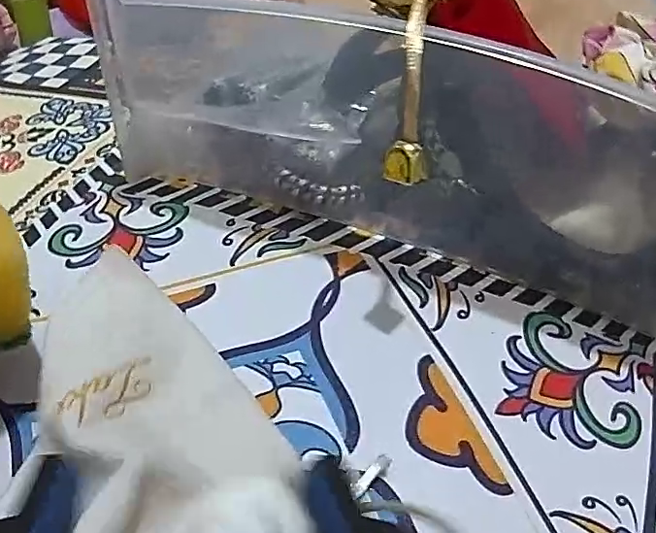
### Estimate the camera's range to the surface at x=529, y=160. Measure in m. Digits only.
0.155

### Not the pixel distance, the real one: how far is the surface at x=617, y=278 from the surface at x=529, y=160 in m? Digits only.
0.046

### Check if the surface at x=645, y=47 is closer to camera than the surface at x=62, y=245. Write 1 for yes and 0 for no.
1

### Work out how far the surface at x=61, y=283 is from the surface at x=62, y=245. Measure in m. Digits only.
0.021

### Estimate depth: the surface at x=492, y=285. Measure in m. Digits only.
0.185

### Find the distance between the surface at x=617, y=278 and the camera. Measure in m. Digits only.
0.166

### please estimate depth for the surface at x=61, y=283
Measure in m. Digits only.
0.176

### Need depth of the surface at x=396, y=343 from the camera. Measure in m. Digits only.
0.166

